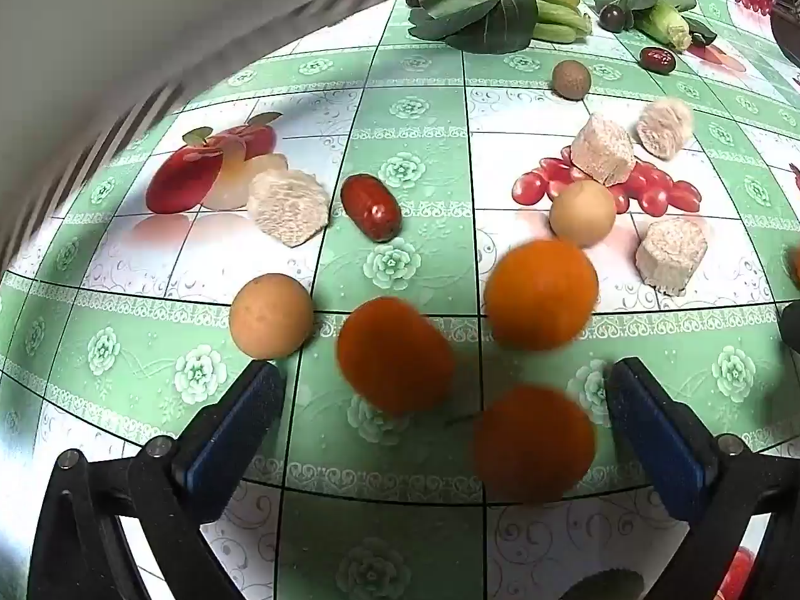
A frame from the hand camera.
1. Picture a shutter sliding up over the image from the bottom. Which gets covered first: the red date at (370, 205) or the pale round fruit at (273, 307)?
The pale round fruit
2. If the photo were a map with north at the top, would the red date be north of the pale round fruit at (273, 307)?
Yes
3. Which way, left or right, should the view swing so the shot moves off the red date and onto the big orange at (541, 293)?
Right
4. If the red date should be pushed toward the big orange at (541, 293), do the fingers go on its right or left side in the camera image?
Left
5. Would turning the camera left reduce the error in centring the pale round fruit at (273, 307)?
Yes
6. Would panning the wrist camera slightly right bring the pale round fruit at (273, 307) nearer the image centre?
No
